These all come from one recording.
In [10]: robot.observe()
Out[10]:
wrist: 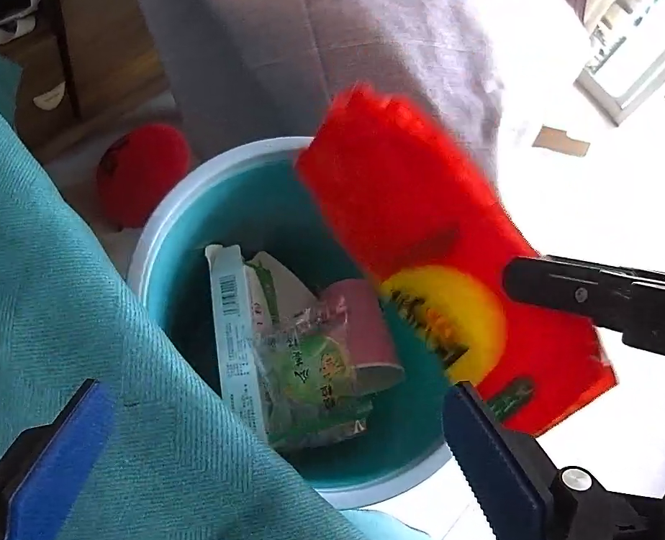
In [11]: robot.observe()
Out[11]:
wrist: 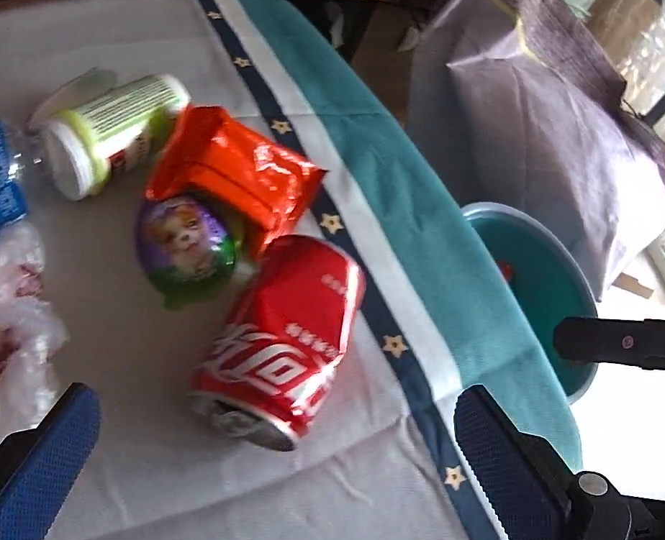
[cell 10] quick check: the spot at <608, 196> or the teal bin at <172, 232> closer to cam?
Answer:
I'd say the teal bin at <172, 232>.
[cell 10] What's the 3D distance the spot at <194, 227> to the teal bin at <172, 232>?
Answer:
It comes to 3.8 centimeters.
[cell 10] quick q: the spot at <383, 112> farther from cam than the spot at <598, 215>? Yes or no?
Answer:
No
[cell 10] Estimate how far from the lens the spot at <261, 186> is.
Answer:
30.9 centimeters.
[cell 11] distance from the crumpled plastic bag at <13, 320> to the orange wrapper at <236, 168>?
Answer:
Around 14.2 centimeters, point to point.
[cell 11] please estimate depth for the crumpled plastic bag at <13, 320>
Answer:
The camera is 15.6 centimeters from the crumpled plastic bag at <13, 320>.
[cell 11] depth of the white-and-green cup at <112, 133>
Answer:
Maybe 21.2 centimeters.
